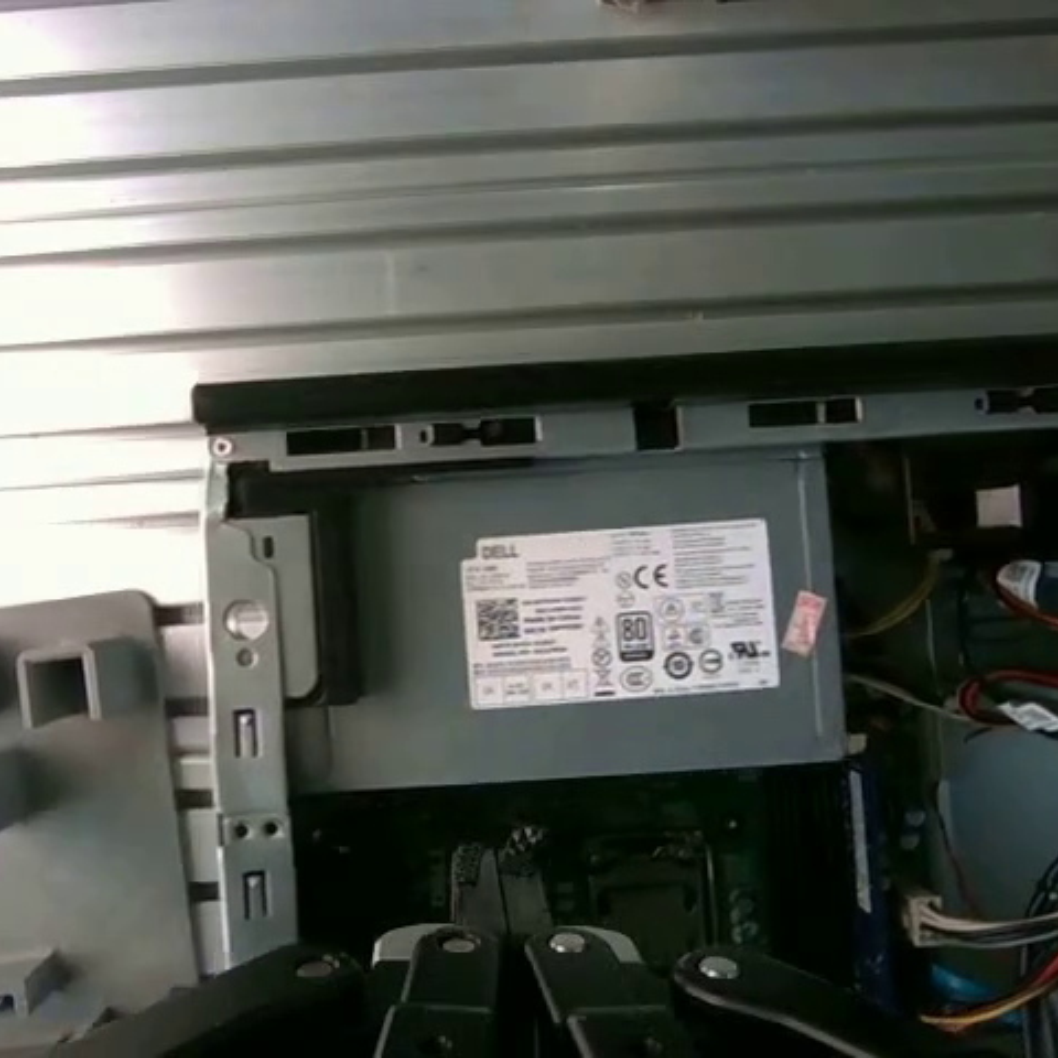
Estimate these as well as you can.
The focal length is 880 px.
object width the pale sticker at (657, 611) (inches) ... 1.6
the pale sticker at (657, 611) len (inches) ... 3.0
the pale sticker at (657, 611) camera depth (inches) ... 8.6
